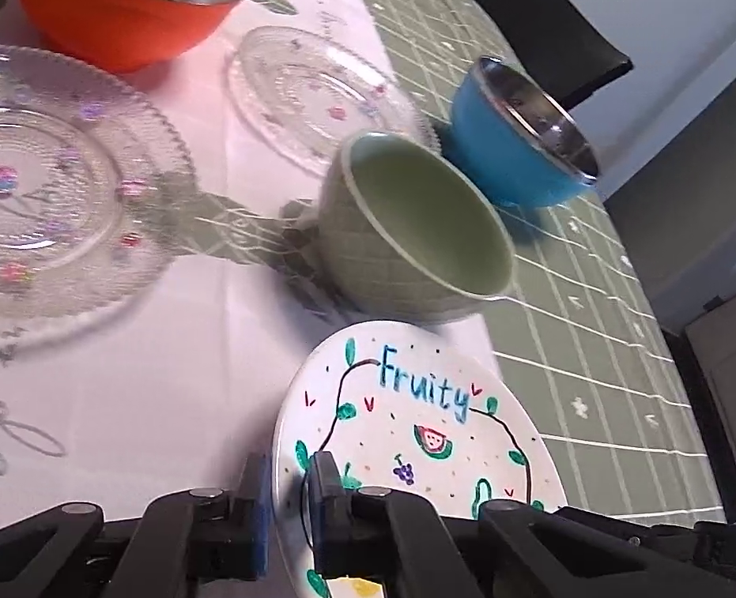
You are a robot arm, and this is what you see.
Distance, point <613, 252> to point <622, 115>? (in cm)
That's roughly 115.1 cm.
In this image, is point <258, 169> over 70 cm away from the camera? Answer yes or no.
no
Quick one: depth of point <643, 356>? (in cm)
46.1 cm or so.
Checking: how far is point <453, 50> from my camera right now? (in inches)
Looks like 25.8 in.
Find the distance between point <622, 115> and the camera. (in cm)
Close to 149.8 cm.
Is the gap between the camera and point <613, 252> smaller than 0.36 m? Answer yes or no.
no
